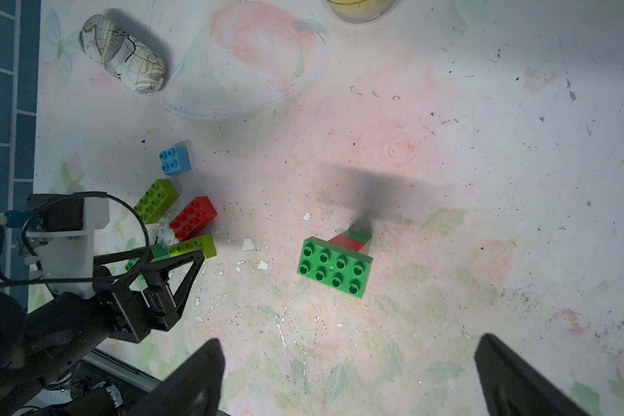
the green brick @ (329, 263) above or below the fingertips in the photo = above
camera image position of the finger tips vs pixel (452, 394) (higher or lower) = higher
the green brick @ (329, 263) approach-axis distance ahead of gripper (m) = 0.12
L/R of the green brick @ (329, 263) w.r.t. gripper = left
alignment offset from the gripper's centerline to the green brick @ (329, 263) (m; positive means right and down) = -0.01, 0.06
